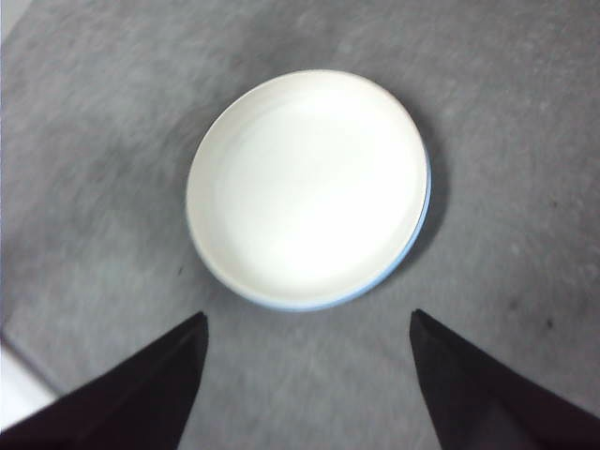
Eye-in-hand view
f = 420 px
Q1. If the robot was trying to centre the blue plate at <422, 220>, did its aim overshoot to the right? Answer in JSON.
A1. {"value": "no"}

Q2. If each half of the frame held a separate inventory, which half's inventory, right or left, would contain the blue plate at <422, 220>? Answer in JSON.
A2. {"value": "right"}

